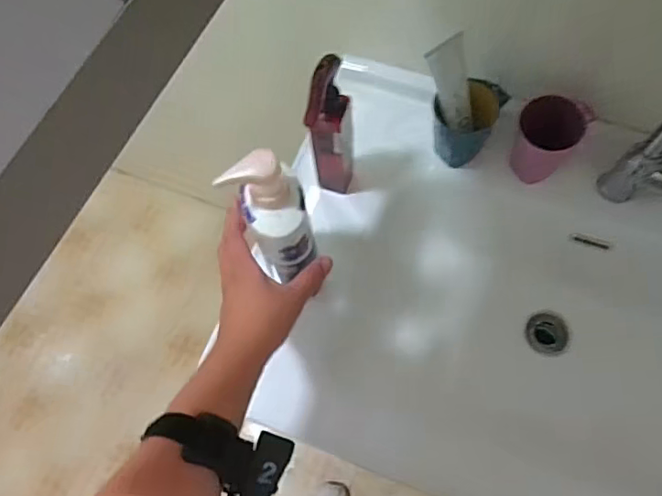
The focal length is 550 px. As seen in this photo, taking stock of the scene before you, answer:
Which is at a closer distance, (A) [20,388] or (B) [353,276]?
(B) [353,276]

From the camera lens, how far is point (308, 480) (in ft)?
4.366

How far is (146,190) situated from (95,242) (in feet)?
0.664

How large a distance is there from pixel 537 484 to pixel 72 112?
2.652 ft

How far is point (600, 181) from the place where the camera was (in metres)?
0.730

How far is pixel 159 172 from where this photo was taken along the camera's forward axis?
1539 mm

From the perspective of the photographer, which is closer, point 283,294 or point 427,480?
point 283,294

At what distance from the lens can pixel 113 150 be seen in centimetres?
28.9

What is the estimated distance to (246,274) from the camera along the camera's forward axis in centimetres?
49.3

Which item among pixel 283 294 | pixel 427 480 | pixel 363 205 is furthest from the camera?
pixel 427 480

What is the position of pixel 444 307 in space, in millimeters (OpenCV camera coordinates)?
(177, 93, 856)

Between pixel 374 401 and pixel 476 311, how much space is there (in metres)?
0.213

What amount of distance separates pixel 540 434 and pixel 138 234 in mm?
1165

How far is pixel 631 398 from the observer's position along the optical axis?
0.744m

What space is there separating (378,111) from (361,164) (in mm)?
126

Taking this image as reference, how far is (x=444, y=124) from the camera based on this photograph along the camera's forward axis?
26.62 inches

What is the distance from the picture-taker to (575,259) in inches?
30.30

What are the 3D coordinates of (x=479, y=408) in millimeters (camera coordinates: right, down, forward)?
(228, 247, 846)

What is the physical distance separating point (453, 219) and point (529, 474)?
15.50 inches

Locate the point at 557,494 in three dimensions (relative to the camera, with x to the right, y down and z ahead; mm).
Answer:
(324, 353, 789)

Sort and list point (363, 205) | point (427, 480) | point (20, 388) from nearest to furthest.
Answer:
point (363, 205) → point (427, 480) → point (20, 388)

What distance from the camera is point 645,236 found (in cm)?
70.7

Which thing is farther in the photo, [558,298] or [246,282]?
[558,298]
